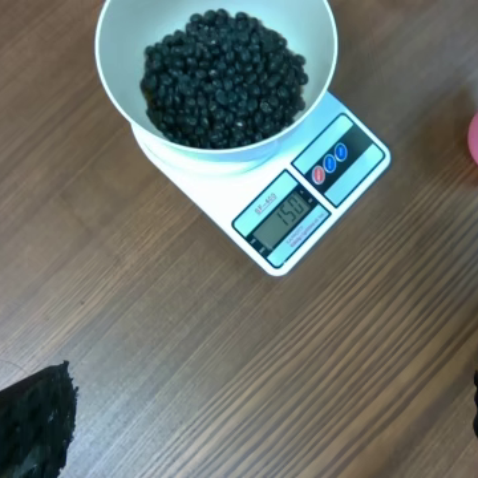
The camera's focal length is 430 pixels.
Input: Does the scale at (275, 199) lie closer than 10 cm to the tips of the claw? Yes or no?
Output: No
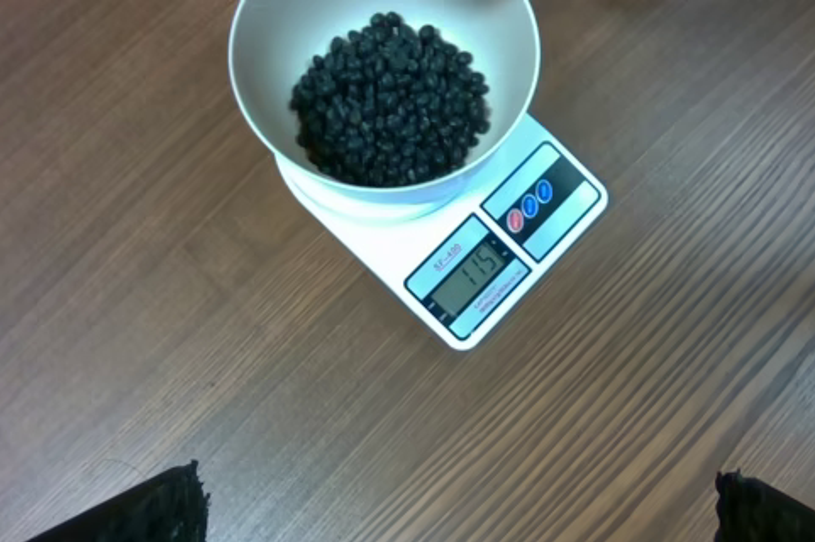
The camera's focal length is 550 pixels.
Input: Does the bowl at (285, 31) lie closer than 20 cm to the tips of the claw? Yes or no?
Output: No
